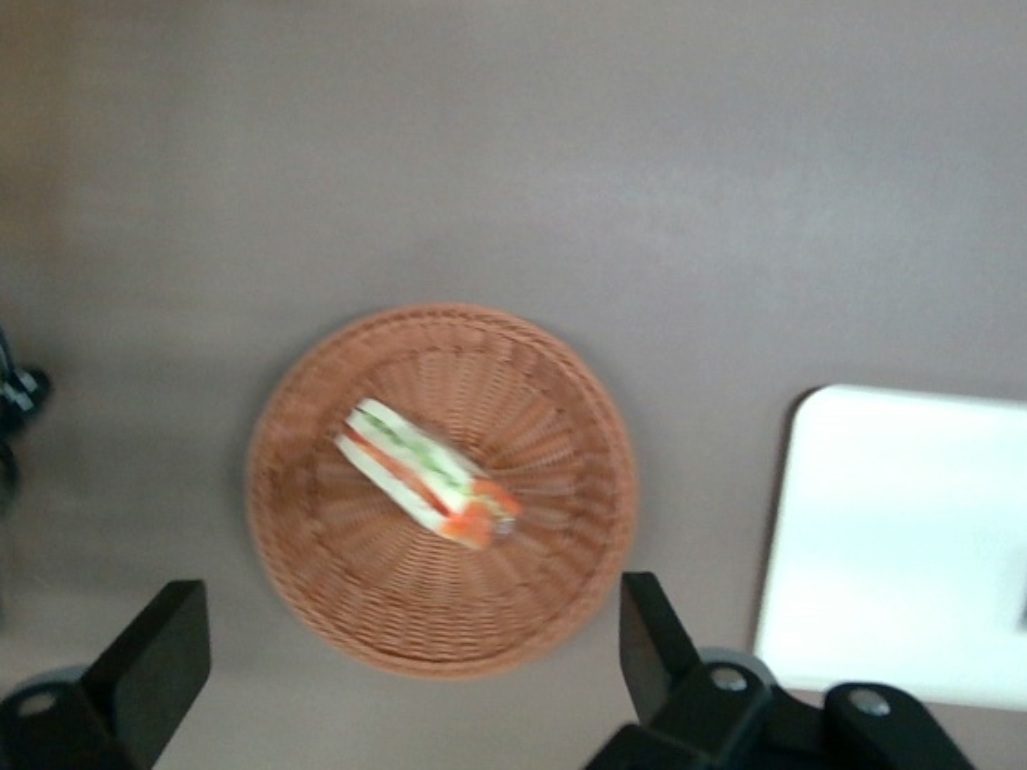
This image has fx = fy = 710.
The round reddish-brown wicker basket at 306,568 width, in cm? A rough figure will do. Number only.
29
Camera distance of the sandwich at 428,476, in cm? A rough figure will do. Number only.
48
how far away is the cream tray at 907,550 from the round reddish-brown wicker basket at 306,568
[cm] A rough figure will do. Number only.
50
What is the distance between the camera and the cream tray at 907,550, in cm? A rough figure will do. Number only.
60
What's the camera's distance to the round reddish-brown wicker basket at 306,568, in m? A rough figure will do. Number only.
0.55
